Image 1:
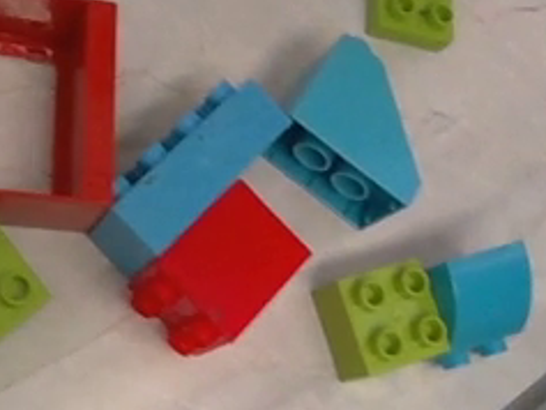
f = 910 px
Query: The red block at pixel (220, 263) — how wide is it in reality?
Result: 3.1 centimetres
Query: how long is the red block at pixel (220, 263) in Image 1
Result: 4.7 centimetres
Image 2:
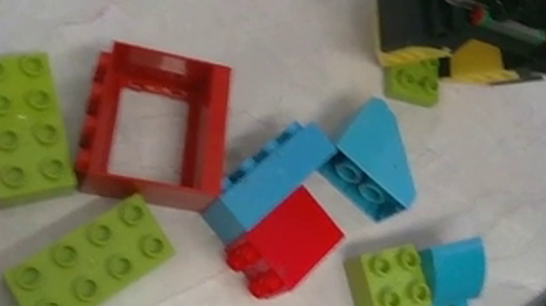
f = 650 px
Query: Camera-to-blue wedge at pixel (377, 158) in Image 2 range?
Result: 31.9 centimetres
